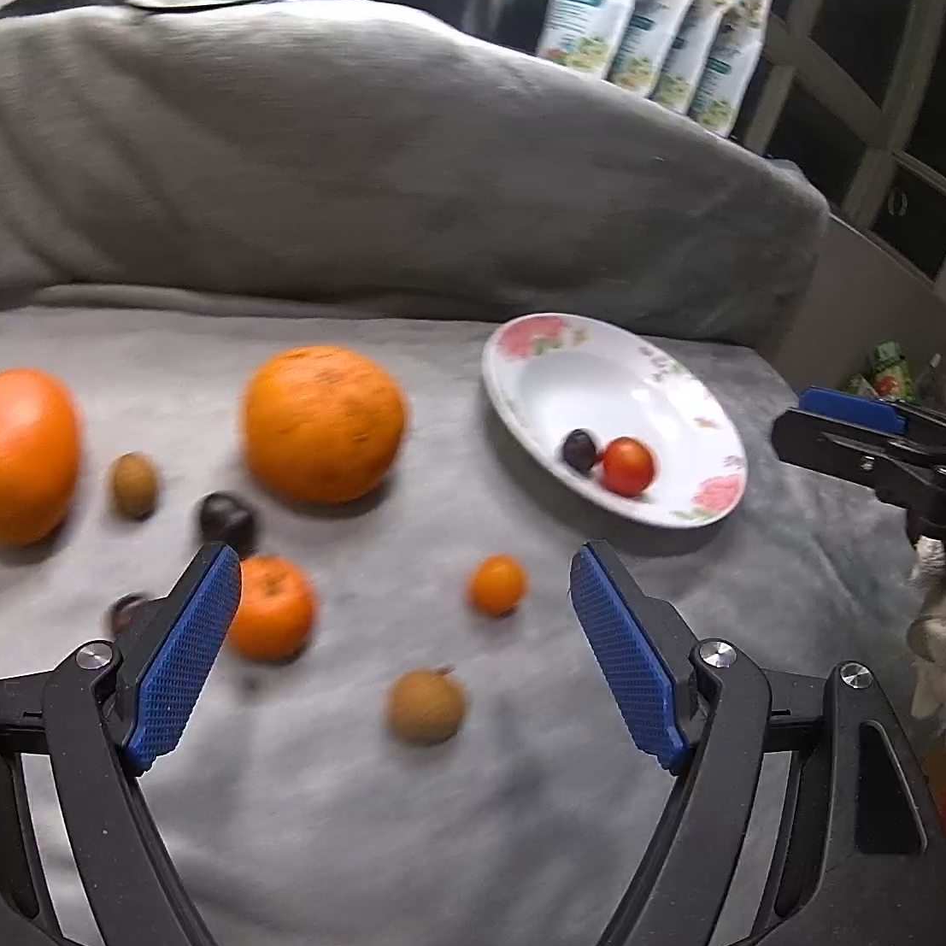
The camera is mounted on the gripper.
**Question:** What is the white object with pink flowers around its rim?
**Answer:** It is a shallow round plate or dish.

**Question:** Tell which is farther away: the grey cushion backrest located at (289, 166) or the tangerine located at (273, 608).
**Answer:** The grey cushion backrest, I'd say.

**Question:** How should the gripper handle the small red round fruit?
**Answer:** Close on it slowly and gently so its soft skin doesn't get squashed or split.

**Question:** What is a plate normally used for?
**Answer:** Serving or holding food

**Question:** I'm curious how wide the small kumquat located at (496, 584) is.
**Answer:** Probably around 1.0 inches.

